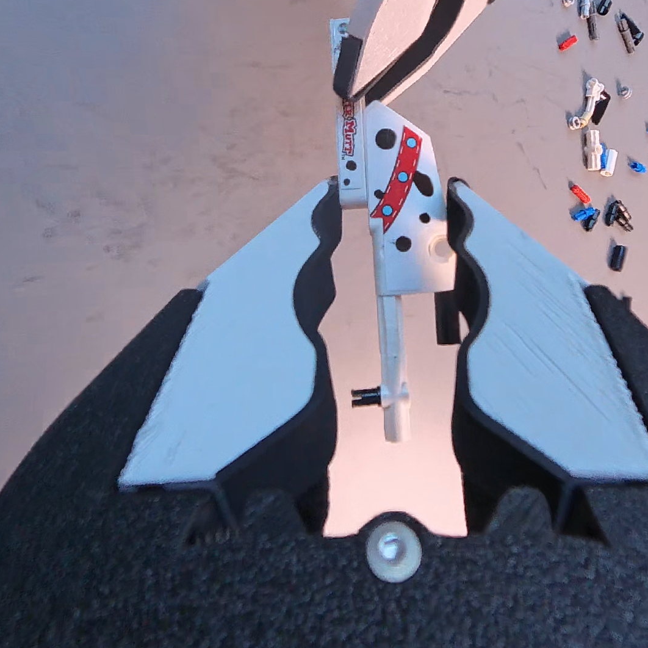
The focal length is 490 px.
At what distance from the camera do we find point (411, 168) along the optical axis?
0.13 metres

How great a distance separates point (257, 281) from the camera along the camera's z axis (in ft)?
0.32

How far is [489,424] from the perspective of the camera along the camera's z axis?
0.07m

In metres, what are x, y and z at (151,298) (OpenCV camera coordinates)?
(-0.056, -0.011, 0.177)

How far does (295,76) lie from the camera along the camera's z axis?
188 millimetres

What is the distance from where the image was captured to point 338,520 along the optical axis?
0.22 m

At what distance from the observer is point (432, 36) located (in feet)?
0.43

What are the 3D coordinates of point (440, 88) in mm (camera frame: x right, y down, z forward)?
(58, -116, 219)

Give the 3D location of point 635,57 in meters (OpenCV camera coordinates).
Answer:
(0.218, -0.186, 0.287)

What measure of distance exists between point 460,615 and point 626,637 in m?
0.01

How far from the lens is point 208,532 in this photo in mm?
69

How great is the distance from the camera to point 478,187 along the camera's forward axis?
0.772 feet

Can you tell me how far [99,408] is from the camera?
0.08 meters
